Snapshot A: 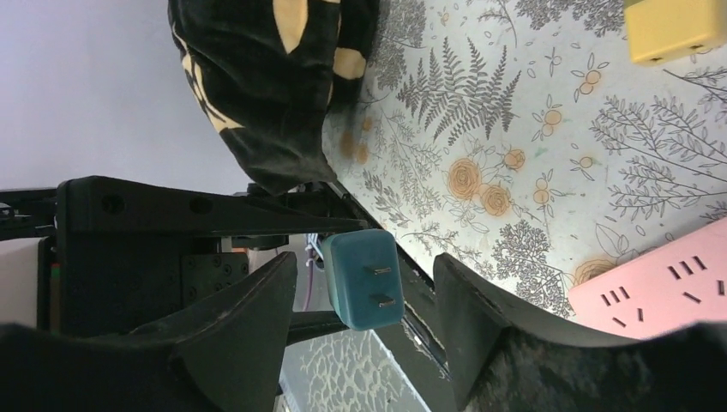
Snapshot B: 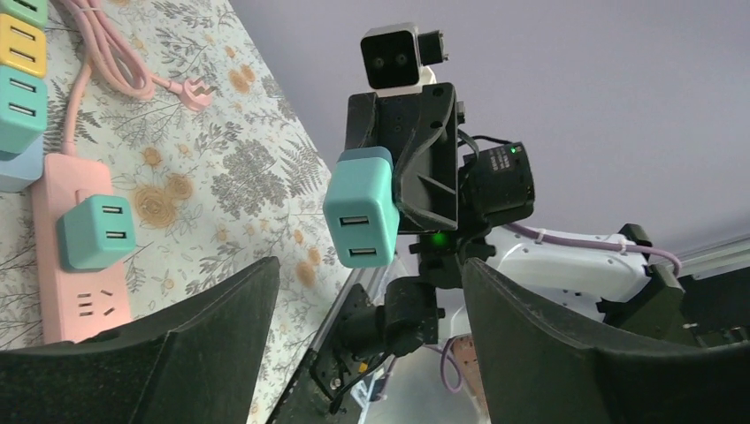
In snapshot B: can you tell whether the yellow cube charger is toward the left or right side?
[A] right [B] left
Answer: [B]
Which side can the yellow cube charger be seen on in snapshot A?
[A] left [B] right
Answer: [B]
